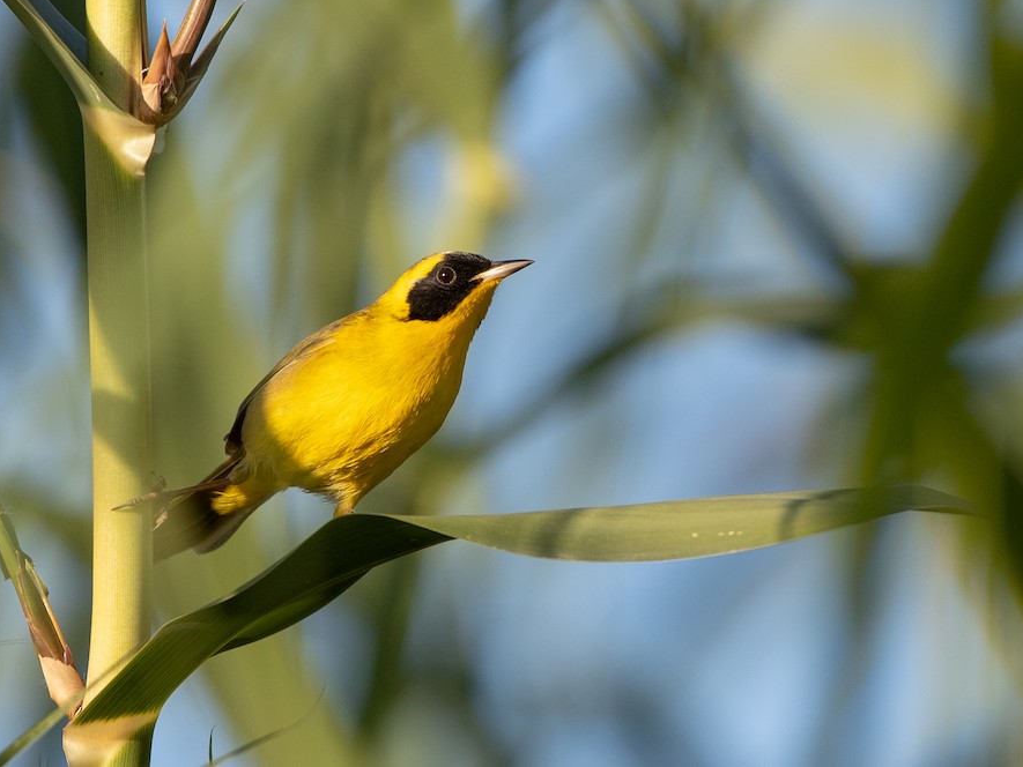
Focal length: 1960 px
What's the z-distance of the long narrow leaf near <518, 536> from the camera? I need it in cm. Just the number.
45.9
